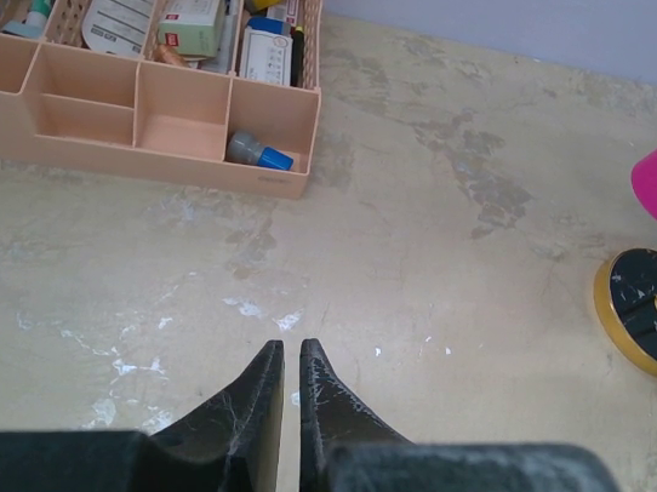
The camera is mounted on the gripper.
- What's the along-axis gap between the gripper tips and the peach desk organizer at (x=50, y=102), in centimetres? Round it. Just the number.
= 30
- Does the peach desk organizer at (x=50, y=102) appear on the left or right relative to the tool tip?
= left
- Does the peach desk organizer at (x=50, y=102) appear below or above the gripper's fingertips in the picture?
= above
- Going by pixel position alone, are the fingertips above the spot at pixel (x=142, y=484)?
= yes
